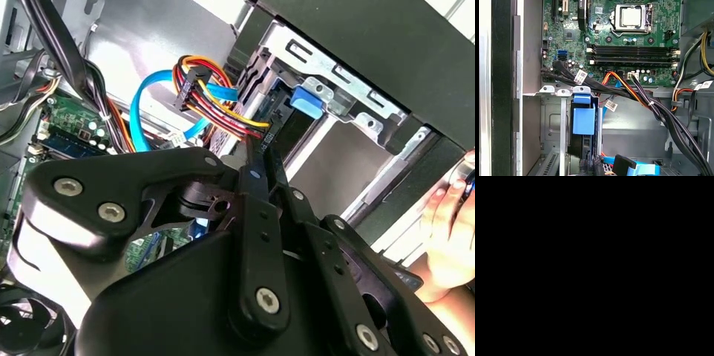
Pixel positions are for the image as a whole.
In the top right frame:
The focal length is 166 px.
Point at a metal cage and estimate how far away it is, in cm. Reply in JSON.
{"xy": [550, 89], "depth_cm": 16.2}
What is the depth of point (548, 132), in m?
0.32
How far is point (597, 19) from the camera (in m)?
0.29
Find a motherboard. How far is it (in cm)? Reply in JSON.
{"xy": [631, 46], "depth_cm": 28.9}
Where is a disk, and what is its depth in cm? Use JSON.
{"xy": [583, 119], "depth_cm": 16.3}
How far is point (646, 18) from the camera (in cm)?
29.0
